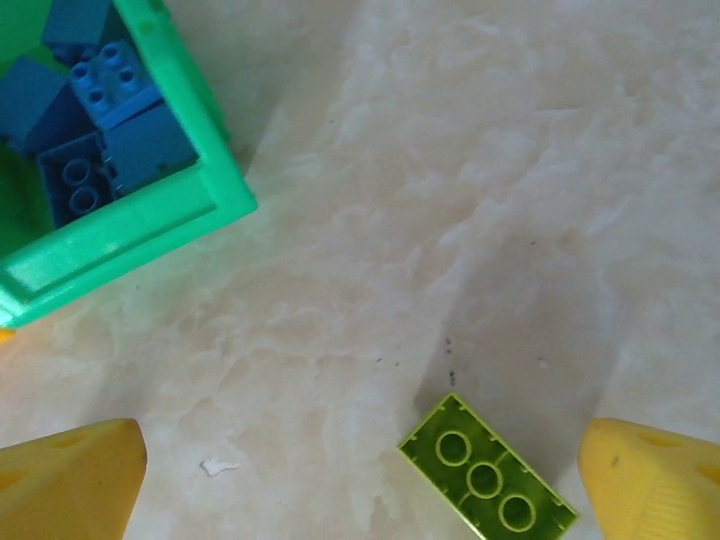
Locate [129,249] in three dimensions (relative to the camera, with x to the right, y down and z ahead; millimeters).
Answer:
(-97, -11, 186)

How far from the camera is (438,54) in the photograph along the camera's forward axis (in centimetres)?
23.5

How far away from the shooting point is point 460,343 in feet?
0.66

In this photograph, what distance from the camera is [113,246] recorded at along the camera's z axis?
18.5 cm

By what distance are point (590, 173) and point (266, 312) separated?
17.0 centimetres

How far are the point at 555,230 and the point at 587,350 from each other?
5.7 cm

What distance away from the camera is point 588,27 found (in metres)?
0.23

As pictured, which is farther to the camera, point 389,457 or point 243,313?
point 243,313

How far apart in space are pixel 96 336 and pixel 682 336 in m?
0.27

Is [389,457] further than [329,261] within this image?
No

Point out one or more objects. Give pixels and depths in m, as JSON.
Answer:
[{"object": "yellow-green brick", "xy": [486, 479], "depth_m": 0.170}]

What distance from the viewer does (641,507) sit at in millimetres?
75

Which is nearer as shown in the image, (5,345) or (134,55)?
(134,55)

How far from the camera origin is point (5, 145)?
23.2cm

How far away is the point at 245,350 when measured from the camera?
20.9 cm

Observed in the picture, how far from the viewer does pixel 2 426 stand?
0.694ft

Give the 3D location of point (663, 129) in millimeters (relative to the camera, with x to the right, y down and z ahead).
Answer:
(148, -71, 214)

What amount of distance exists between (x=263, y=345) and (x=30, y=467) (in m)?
0.14
